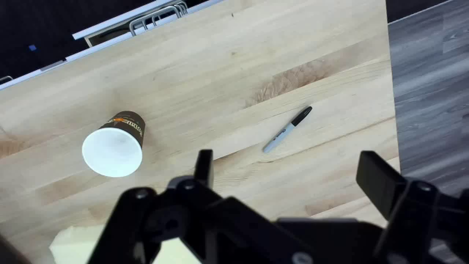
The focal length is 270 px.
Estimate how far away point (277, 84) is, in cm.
52.1
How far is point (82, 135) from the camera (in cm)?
51.9
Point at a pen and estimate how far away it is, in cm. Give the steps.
Pixel: (287, 129)
Edges: (264, 152), (310, 106)
Apparent span = sqrt((310 - 264)**2 + (152 - 106)**2) = 65 px
True span ~ 13.5 cm
Depth = focal length * true span / apparent span = 270 * 13.5 / 65 = 56.1 cm
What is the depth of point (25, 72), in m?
1.245
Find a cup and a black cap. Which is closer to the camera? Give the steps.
Cup: pixel (111, 147), depth ~ 42.4 cm
Black cap: pixel (305, 112), depth ~ 54.4 cm
Depths: 42.4 < 54.4
Answer: cup
